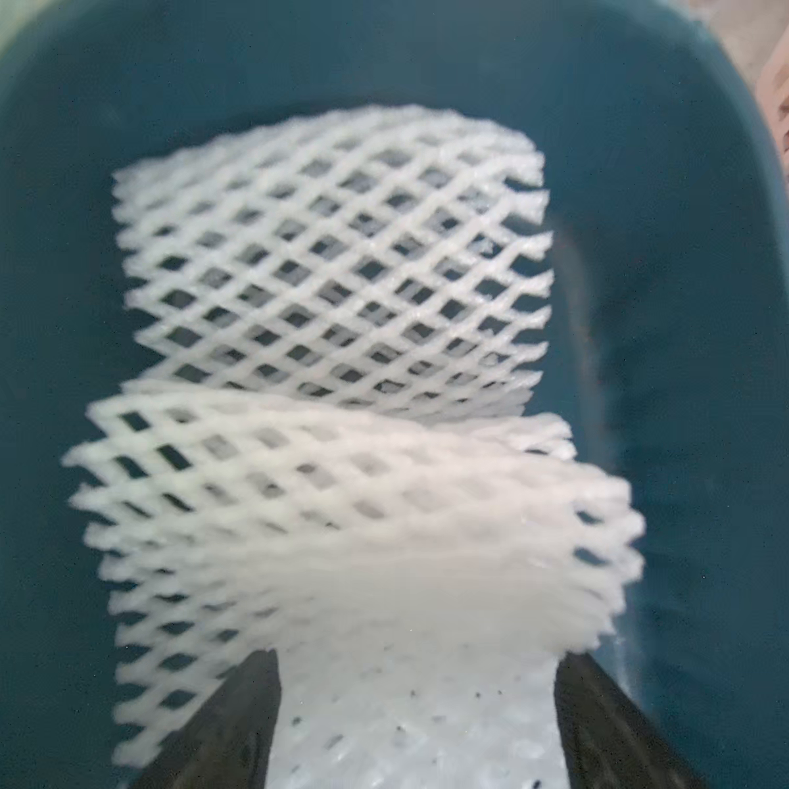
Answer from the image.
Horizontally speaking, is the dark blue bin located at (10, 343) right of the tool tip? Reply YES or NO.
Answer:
NO
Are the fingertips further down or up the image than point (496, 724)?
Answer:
The fingertips are further up in the image.
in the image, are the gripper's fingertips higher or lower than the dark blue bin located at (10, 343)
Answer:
In the image, the gripper's fingertips appear lower than the dark blue bin located at (10, 343).
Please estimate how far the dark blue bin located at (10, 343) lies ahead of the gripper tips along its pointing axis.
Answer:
1.3 cm from the fingertips.
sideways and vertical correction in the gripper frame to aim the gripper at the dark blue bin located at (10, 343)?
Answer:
The gripper should go 7.4 cm to the left and 6.2 cm up.
